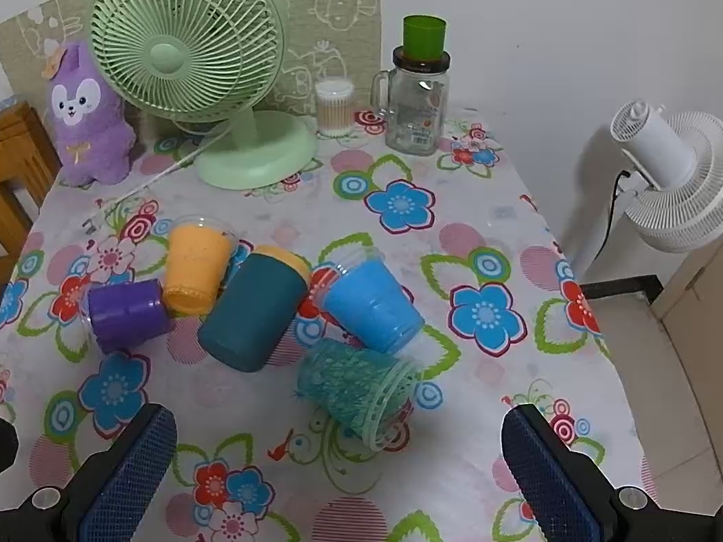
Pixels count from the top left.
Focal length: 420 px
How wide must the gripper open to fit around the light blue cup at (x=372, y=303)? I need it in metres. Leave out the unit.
0.086

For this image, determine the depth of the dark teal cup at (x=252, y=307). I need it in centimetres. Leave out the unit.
35.8

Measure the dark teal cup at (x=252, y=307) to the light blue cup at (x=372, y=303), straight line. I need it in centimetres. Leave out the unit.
10.2

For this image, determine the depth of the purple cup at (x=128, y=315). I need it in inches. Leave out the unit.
14.1

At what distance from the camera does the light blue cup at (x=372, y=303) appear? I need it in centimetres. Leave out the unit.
35.1

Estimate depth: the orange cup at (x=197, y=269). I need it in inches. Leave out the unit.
15.1

